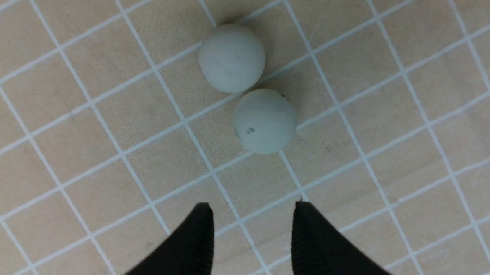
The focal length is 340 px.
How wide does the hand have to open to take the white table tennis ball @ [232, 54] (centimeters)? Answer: Around 3.7 centimeters across.
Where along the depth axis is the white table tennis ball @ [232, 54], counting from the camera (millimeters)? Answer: It's roughly 193 millimeters from the lens.
